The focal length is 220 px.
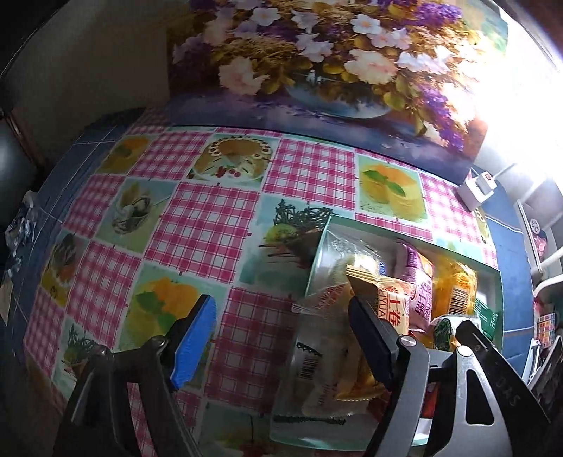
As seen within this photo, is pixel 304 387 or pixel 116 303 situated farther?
pixel 116 303

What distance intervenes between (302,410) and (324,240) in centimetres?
15.9

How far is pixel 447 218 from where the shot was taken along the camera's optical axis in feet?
0.881

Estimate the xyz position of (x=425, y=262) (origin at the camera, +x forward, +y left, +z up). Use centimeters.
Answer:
(19.8, -16.0, -2.3)

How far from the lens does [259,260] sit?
0.769 feet

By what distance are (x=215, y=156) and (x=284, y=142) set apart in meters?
0.113

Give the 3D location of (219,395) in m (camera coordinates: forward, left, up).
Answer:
(0.167, 0.060, -0.152)

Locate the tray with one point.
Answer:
(491, 272)

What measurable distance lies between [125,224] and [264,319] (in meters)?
0.236

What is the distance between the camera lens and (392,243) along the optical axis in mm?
228

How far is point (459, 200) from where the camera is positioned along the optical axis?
0.952 feet

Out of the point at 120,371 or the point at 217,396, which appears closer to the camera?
the point at 120,371

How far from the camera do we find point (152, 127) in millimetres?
365

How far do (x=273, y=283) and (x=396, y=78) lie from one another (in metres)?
0.342

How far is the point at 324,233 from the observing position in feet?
0.708

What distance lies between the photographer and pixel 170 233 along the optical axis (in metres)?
0.247

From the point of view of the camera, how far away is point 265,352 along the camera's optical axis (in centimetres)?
19.0

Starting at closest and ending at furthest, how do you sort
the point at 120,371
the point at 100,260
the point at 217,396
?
the point at 120,371 < the point at 217,396 < the point at 100,260
